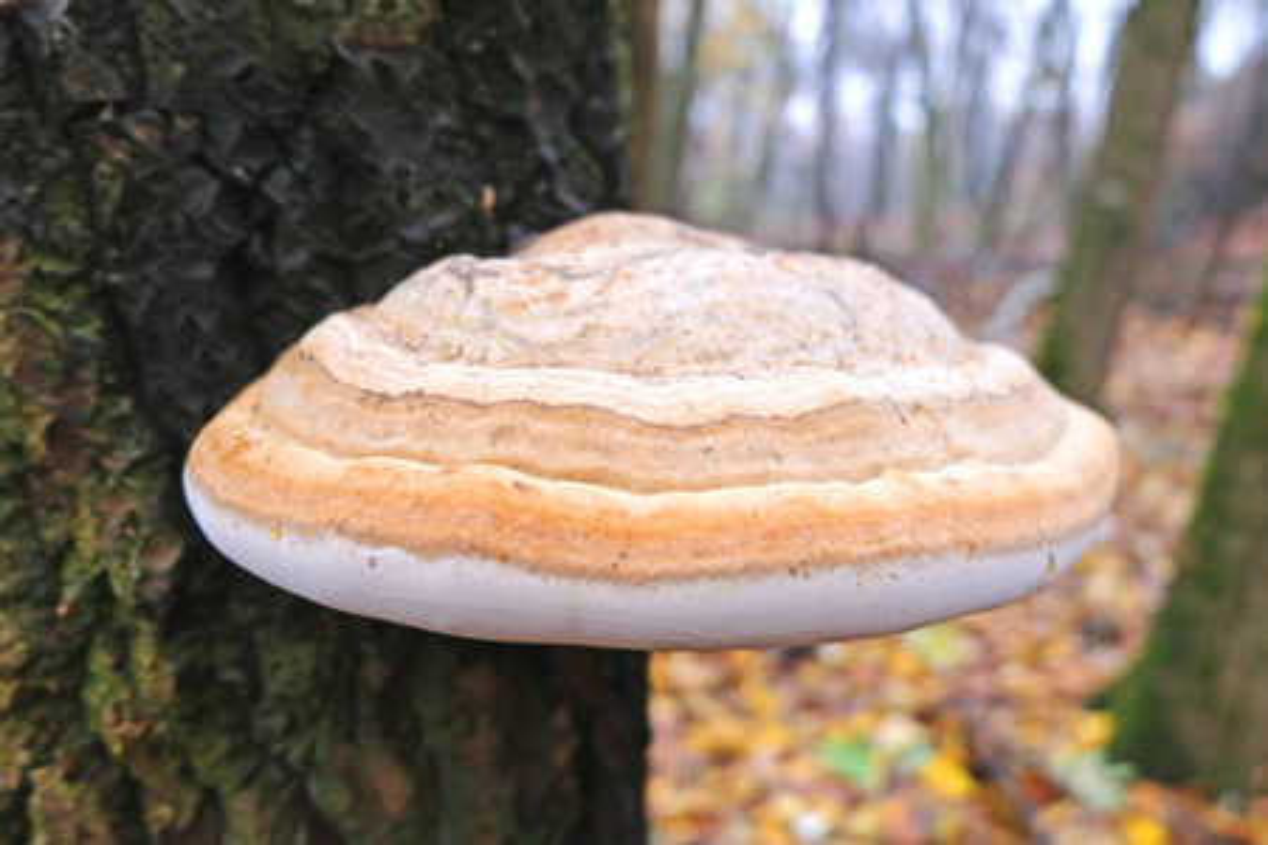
Prompt: What's the physical length of the shelf mushroom at pixel [652, 452] in millimetres? Number only.
Response: 215

Prompt: Distance of the shelf mushroom at pixel [652, 452] from the lens in millimetres? Number only.
Response: 255

